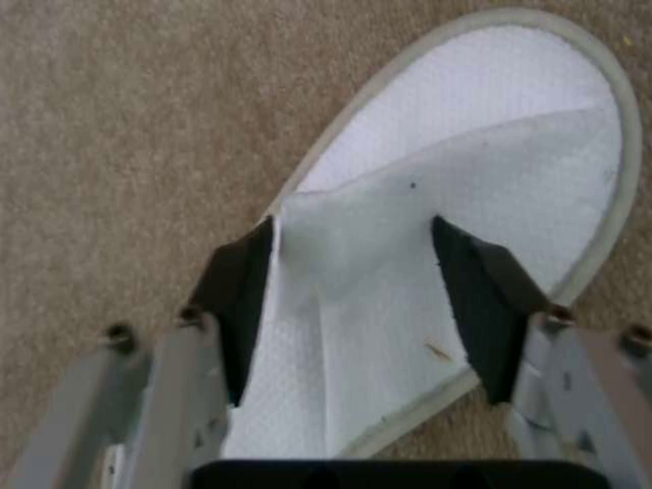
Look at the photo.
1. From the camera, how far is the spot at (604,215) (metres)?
0.135
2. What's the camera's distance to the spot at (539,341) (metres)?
0.077
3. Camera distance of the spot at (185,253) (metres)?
0.194
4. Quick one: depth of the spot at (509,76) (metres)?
0.154
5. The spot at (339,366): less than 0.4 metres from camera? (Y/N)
Y
